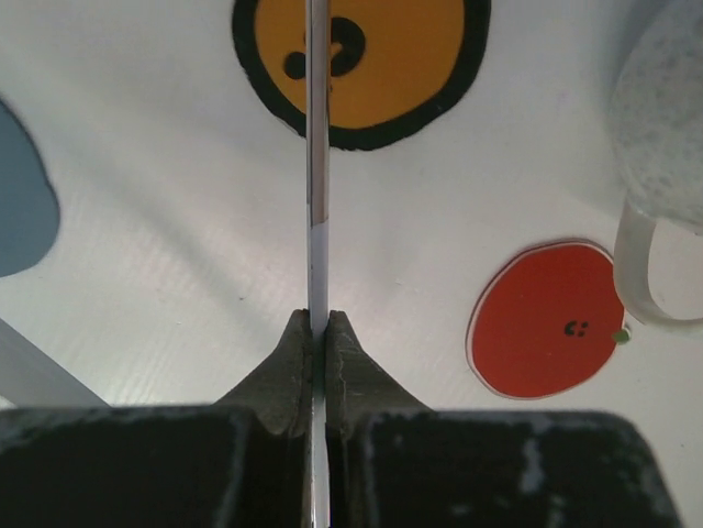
[request] Locate an orange coaster with one point.
[reply] (397, 66)
[request] Range to the spot at pixel (631, 156)?
[reply] 6.8 inches.
[request] What distance is the spot at pixel (324, 322) from the camera at?
[reply] 5.1 inches.
